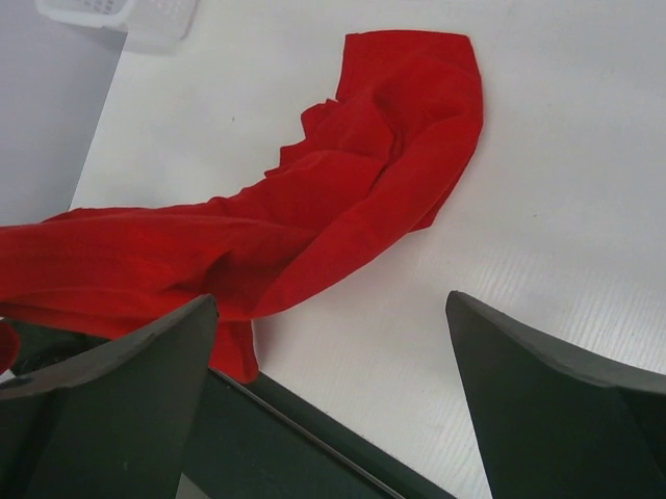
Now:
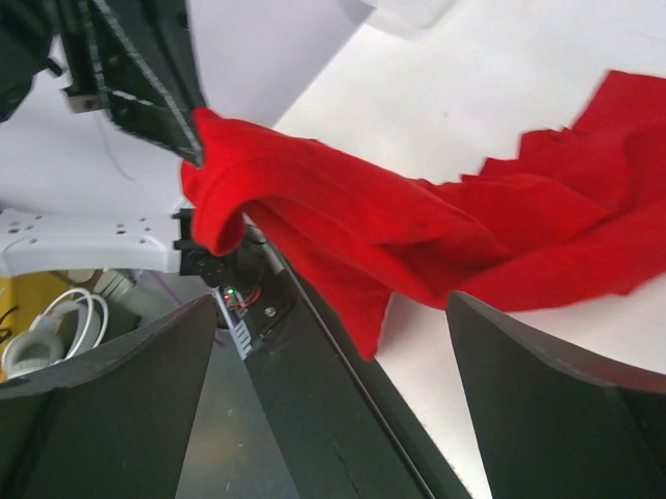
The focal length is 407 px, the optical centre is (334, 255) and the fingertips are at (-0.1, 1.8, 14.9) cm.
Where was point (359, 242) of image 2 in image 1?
[143, 296]
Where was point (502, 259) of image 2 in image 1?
[306, 242]
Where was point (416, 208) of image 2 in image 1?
[186, 240]
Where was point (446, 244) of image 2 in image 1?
[239, 257]
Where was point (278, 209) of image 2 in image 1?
[38, 302]
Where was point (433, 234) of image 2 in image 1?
[212, 257]
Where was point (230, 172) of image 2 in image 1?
out of view
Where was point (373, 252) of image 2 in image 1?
[164, 297]
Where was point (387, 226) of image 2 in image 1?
[160, 270]
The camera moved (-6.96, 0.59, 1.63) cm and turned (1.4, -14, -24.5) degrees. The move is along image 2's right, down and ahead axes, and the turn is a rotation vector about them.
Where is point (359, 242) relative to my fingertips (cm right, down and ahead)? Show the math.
Match in image 1: (143, 296)
Lens distortion: small
Corrected for the turn = (143, 296) rotated by (-1.4, 14, 24.5) degrees = (249, 246)
Disparity in x = 249 - 359 = -110 px
Pixels from centre = 249 - 334 = -85 px
Depth = (focal length × move right - pixels from centre × move ahead) / disparity = (407 × (-6.96) - (-85) × 1.63) / (-110) = (-2832.72 - (-138.55)) / (-110) = -2694.17 / (-110) = 24.5 cm
Right of the camera = (x - centre x) × depth / focal length = (359 - 334) × 24.5 / 407 = 1.5 cm
Down from the camera = (y - centre y) × depth / focal length = (242 - 255) × 24.5 / 407 = -0.8 cm
From the fingertips = (right, down, depth) - fingertips = (1.5, -0.8, 24.5) - (-0.1, 1.8, 14.9) = (1.6, -2.6, 9.6) cm
Would closing now pinch that exact spot? no
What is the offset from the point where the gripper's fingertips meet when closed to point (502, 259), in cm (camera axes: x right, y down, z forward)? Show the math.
Match in image 1: (306, 242)
Lens distortion: small
Corrected for the turn = (306, 242) rotated by (-1.4, 14, 24.5) degrees = (409, 262)
Disparity in x = 409 - 502 = -93 px
Pixels from centre = 409 - 334 = 75 px
Depth = (focal length × move right - pixels from centre × move ahead) / disparity = (407 × (-6.96) - 75 × 1.63) / (-93) = (-2832.72 - 122.25) / (-93) = -2954.97 / (-93) = 31.8 cm
Right of the camera = (x - centre x) × depth / focal length = (502 - 334) × 31.8 / 407 = 13.1 cm
Down from the camera = (y - centre y) × depth / focal length = (259 - 255) × 31.8 / 407 = 0.3 cm
From the fingertips = (right, down, depth) - fingertips = (13.1, 0.3, 31.8) - (-0.1, 1.8, 14.9) = (13.2, -1.5, 16.9) cm
Would closing now pinch that exact spot? no
